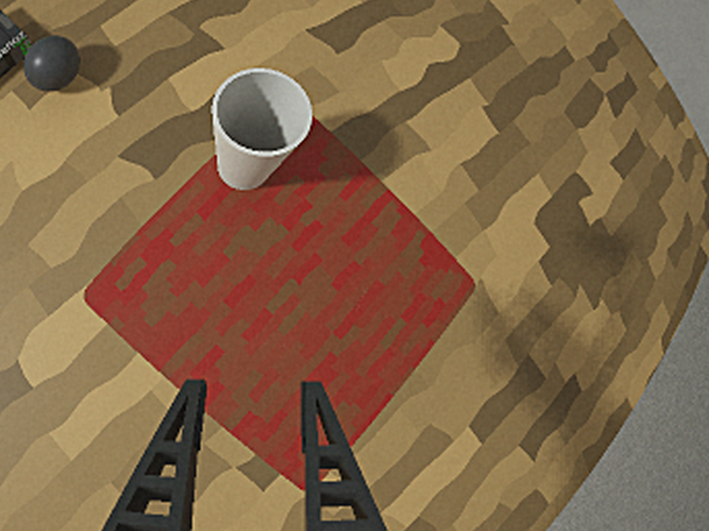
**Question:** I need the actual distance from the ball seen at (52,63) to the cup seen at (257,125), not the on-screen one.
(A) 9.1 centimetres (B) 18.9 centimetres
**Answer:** (B) 18.9 centimetres

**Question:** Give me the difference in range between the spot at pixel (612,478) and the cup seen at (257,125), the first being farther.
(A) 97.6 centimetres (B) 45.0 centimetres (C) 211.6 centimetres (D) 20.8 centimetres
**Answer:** (A) 97.6 centimetres

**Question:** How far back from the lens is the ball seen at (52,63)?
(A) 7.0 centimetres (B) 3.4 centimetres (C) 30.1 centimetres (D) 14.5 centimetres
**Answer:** (C) 30.1 centimetres

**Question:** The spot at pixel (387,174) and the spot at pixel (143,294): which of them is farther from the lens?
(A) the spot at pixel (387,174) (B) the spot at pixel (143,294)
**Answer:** (A) the spot at pixel (387,174)

